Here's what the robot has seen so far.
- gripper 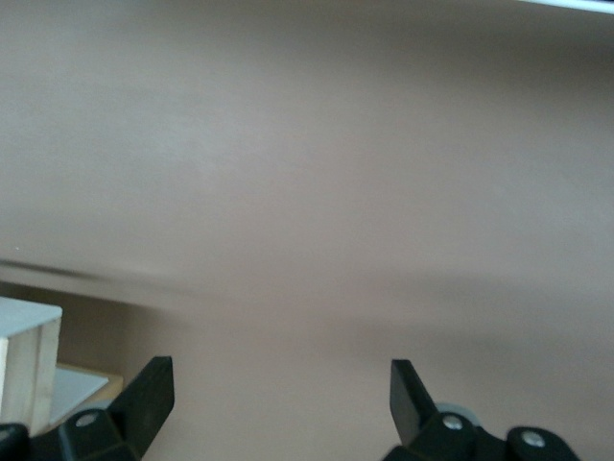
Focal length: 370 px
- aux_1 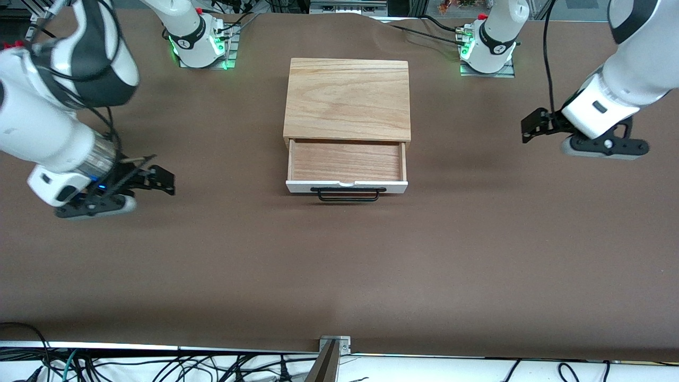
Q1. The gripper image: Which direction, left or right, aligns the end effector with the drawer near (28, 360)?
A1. Left

